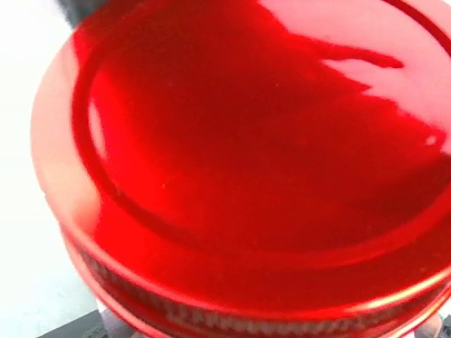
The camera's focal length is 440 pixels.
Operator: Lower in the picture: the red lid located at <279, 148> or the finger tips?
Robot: The finger tips.
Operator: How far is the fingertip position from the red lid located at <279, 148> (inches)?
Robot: About 3.9 in.
